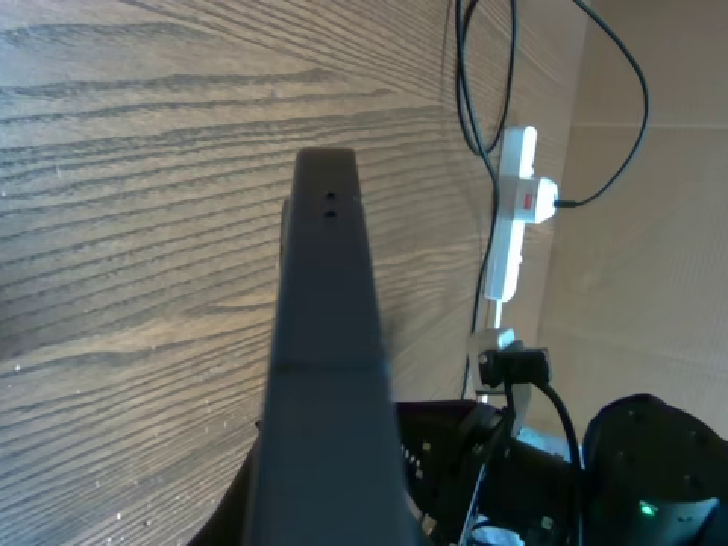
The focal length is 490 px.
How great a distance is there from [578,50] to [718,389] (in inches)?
24.03

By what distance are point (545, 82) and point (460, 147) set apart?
12.49 inches

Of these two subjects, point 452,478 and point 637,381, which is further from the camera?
point 637,381

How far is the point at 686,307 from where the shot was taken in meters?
0.870

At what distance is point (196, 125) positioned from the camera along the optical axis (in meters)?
0.204

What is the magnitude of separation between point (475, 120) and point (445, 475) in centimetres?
31.1

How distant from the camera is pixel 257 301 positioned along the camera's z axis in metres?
0.258

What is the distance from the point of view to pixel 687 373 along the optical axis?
0.885m

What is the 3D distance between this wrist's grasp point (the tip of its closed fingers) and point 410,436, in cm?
27.1

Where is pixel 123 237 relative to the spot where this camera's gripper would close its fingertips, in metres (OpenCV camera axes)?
(-0.084, -0.048, 0.088)

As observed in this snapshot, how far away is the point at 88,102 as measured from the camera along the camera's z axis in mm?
162

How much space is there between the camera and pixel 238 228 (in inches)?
9.33

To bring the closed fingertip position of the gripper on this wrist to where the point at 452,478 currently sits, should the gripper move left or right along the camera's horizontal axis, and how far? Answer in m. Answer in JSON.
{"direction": "right", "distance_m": 0.065}

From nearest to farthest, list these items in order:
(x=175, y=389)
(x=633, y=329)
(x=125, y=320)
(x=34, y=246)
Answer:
(x=34, y=246) < (x=125, y=320) < (x=175, y=389) < (x=633, y=329)

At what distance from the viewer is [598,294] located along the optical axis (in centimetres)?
93.6

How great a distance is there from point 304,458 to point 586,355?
1.013 m

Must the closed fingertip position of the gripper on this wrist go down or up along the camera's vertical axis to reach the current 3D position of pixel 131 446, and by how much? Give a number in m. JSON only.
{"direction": "down", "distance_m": 0.041}

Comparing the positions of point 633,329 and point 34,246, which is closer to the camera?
point 34,246

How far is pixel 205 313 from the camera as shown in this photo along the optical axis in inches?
8.96

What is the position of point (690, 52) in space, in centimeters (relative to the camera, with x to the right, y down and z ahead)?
(50.9, -34.5, 81.2)

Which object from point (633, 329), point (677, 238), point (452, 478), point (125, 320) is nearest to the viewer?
point (125, 320)

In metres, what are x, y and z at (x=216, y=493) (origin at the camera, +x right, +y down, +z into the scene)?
(-0.079, 0.118, 0.256)

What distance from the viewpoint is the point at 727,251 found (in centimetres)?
82.9

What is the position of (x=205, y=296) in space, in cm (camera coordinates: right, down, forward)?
(-7.5, 1.1, 22.6)

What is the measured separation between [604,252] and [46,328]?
0.932 meters

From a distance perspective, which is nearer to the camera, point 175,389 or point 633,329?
point 175,389

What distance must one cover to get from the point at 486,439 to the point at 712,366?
0.734m
